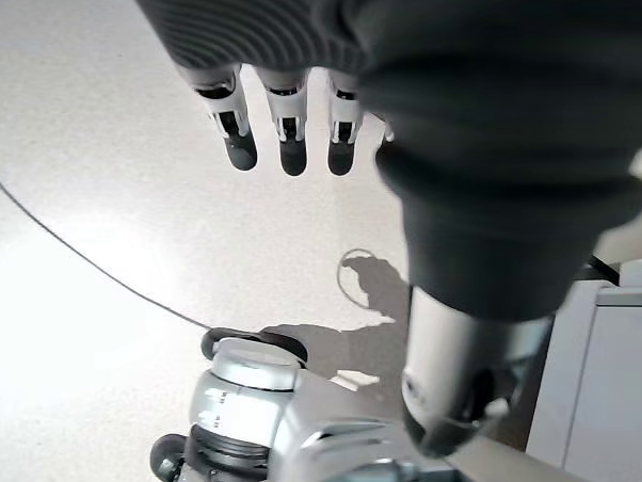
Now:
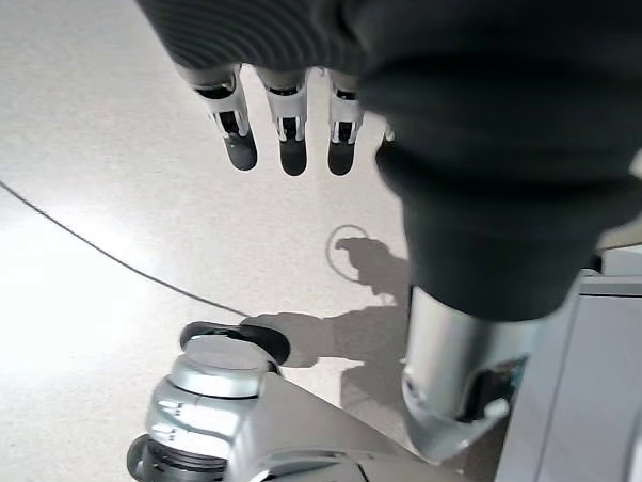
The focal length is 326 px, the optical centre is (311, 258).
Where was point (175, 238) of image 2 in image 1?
[199, 246]
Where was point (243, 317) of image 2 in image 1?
[263, 325]
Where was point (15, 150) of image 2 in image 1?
[55, 163]
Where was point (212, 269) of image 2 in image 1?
[234, 276]
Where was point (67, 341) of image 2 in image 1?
[96, 343]
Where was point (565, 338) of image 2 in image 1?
[584, 350]
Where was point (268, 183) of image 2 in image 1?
[287, 196]
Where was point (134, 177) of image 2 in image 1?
[164, 189]
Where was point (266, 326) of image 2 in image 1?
[285, 335]
